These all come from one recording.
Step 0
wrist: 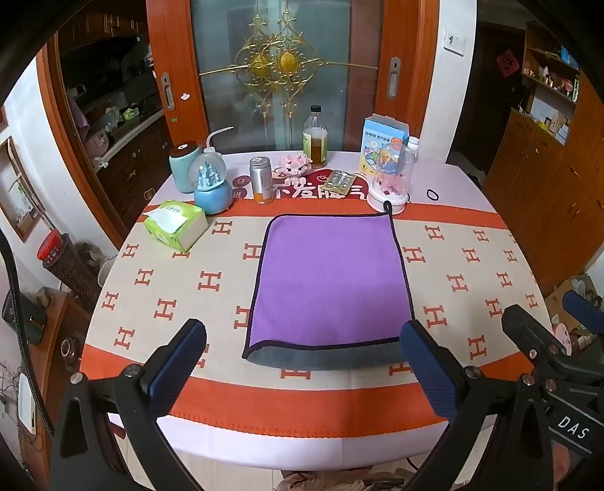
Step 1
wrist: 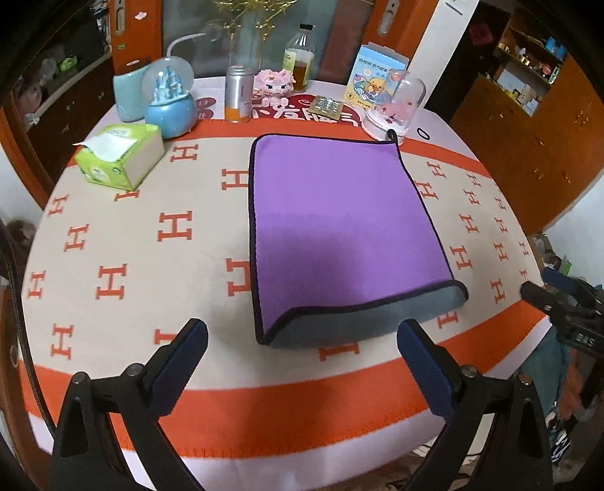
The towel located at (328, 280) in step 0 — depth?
That's 43.1 centimetres.
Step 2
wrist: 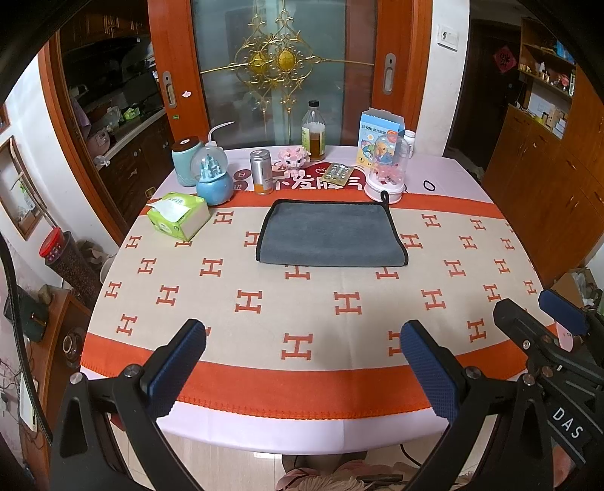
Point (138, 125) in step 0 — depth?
Depth: 124.9 centimetres.
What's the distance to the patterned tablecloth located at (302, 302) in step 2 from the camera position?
The camera is 39.8 centimetres from the patterned tablecloth located at (302, 302) in step 2.
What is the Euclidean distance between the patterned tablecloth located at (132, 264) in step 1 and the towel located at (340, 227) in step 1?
Roughly 26.8 centimetres.
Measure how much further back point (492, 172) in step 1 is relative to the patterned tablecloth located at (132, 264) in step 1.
That's about 115.7 centimetres.
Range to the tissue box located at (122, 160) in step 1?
It's 22.3 centimetres away.
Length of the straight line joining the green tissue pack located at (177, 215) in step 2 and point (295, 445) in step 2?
Roughly 49.3 centimetres in a straight line.
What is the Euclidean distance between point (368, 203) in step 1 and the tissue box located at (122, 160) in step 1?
approx 35.9 centimetres
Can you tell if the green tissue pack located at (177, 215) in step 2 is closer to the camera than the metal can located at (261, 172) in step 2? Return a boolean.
true
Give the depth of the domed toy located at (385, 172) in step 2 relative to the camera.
Its depth is about 51.9 centimetres.
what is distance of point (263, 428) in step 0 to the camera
About 27.1 centimetres from the camera.
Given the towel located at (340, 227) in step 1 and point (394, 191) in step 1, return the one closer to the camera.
The towel located at (340, 227) in step 1.
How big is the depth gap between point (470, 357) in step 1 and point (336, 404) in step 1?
Around 4.8 centimetres, I think.
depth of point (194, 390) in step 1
Somewhere near 18.2 centimetres.
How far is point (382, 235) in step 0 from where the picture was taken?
The depth is 49.9 centimetres.
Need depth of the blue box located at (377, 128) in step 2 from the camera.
57.2 centimetres, roughly.
